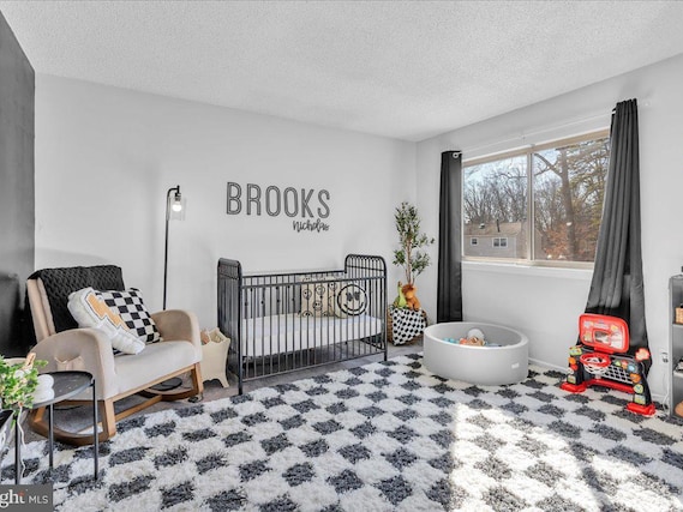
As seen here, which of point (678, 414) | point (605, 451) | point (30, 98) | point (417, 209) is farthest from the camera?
point (417, 209)

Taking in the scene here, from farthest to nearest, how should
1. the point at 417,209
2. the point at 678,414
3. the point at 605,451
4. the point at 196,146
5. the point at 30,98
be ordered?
the point at 417,209 → the point at 196,146 → the point at 30,98 → the point at 678,414 → the point at 605,451

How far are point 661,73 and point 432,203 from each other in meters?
2.35

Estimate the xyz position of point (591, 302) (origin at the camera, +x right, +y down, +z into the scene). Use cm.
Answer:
(194, 36, 297)

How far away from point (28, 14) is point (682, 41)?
3.85 m

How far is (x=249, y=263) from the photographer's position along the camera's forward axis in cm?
383

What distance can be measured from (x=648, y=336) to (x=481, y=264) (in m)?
1.54

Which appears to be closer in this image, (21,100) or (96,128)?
(21,100)

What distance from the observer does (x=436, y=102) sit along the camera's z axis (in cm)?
341

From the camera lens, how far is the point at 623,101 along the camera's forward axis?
2777 mm

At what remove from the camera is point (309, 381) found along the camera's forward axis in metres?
3.08

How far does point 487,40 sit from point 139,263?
3.11 metres

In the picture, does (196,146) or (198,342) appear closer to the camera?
(198,342)

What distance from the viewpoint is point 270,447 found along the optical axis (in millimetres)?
2098

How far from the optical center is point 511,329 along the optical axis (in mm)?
3590

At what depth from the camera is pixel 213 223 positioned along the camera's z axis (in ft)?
11.9

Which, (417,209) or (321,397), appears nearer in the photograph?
(321,397)

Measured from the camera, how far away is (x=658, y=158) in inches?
105

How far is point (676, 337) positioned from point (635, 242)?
0.68 meters

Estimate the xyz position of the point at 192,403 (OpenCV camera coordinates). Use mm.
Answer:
(-1012, 1006, 2687)

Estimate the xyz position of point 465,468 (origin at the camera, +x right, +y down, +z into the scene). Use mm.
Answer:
(605, 1038, 1882)

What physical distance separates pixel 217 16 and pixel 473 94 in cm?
205

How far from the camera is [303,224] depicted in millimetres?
4125
